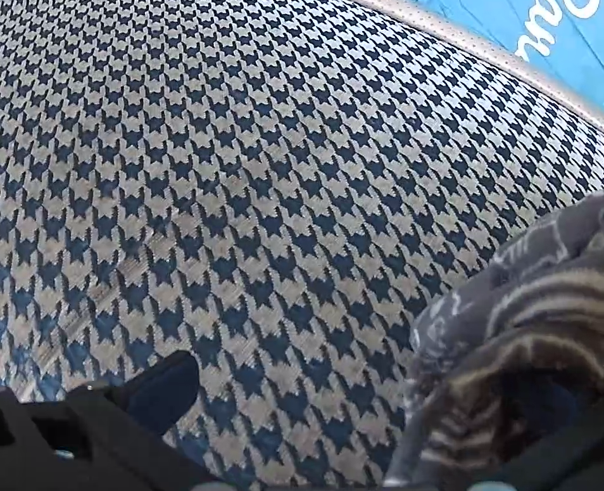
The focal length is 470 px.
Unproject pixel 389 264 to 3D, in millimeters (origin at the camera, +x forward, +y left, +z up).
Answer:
(271, -51, -11)

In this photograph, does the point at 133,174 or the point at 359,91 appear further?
the point at 359,91

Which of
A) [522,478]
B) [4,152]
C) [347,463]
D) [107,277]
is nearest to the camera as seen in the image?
[522,478]

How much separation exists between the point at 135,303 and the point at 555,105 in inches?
16.77

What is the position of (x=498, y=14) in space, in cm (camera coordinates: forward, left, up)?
(43.7, -20.8, 25.4)

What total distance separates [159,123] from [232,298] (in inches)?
5.98

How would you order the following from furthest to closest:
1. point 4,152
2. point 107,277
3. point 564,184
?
point 564,184, point 4,152, point 107,277

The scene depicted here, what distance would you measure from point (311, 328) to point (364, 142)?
0.16m

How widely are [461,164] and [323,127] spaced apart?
106 millimetres

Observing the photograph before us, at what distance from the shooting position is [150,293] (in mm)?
232

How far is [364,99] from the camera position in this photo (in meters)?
0.36

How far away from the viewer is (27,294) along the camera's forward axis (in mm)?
218

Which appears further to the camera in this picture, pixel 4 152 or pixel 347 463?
pixel 4 152

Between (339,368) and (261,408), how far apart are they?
0.04m

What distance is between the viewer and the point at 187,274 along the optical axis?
24.3 centimetres

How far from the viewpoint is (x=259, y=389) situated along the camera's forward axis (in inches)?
8.29

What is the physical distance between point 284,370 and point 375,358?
4.7cm

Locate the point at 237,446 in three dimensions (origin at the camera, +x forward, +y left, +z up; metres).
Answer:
(0.192, 0.030, -0.088)

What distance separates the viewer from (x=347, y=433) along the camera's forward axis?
0.20 metres

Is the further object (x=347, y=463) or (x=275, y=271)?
(x=275, y=271)

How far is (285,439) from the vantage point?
19.7 cm

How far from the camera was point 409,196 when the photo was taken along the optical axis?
12.13 inches

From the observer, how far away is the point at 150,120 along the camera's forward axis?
318 mm
